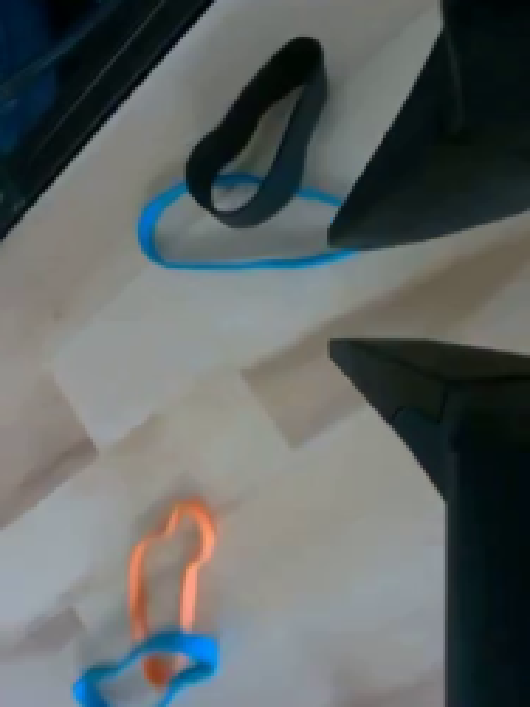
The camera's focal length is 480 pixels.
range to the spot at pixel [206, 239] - 6.2 in
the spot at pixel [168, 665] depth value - 7.5 in
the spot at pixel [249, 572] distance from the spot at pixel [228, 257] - 4.4 in
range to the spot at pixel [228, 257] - 6.1 in
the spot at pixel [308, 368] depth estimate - 6.0 in
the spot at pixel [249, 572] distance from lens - 6.8 in
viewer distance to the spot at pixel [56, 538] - 7.9 in
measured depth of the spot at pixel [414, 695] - 6.2 in
